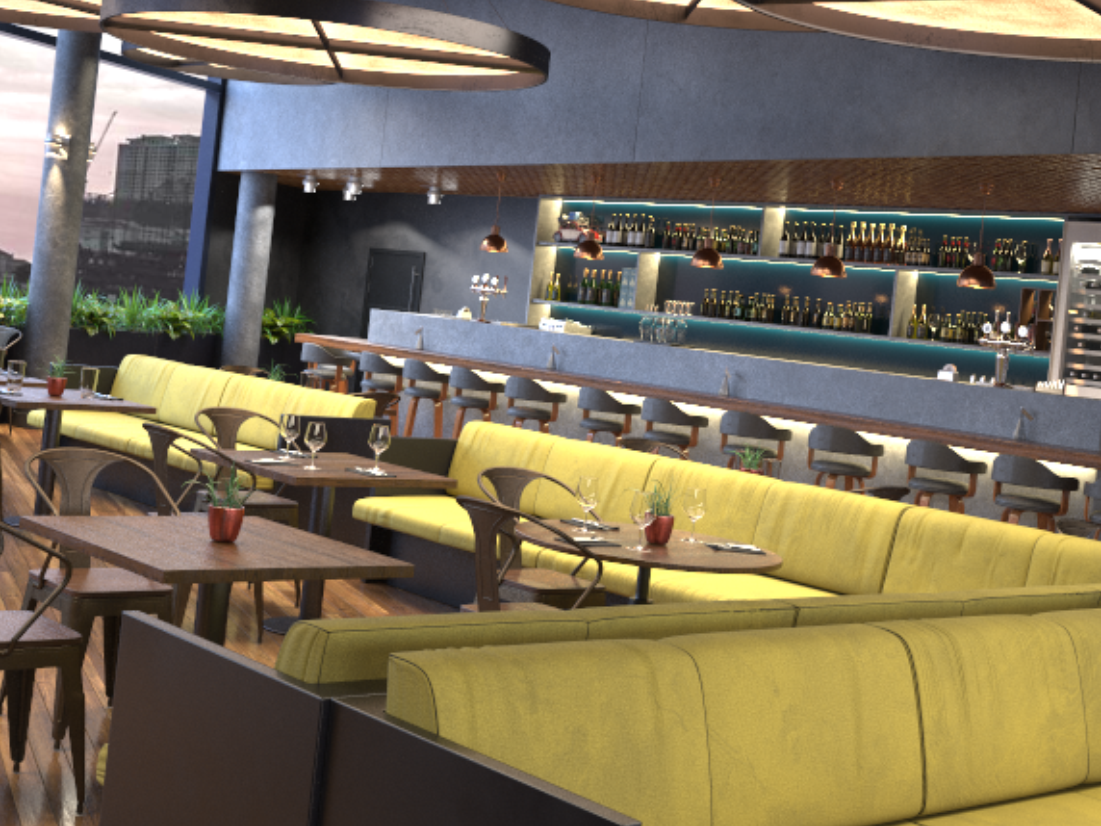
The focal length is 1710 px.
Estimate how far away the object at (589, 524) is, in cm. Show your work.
Opposite edges: (561, 520), (616, 530)
Actual size: about 21.9 cm
Size in the image = sqrt((616 - 561)^2 + (530 - 520)^2) = 56 px
Distance from the camera = focal length * actual size / size in the image = 1710 * 21.9 / 56 = 668.7 cm
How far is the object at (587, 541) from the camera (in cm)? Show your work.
Opposite edges: (566, 540), (618, 541)
Actual size: about 19.1 cm
Size in the image = sqrt((618 - 566)^2 + (541 - 540)^2) = 52 px
Distance from the camera = focal length * actual size / size in the image = 1710 * 19.1 / 52 = 628.1 cm
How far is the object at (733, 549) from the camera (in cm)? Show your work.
Opposite edges: (701, 543), (763, 550)
Actual size: about 23.3 cm
Size in the image = sqrt((763 - 701)^2 + (550 - 543)^2) = 62 px
Distance from the camera = focal length * actual size / size in the image = 1710 * 23.3 / 62 = 642.6 cm
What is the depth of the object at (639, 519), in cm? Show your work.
Opposite edges: (635, 489), (648, 545)
Actual size: about 20.8 cm
Size in the image = sqrt((648 - 635)^2 + (545 - 489)^2) = 57 px
Distance from the camera = focal length * actual size / size in the image = 1710 * 20.8 / 57 = 624.0 cm
